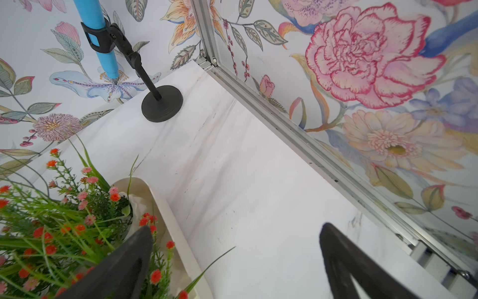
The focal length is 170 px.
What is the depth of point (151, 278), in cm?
16.3
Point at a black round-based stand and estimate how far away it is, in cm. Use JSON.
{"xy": [160, 110], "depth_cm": 42.8}
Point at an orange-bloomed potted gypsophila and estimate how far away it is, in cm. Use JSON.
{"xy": [58, 237], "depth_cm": 16.7}
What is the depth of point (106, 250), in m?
0.184
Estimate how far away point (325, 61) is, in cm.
26.7
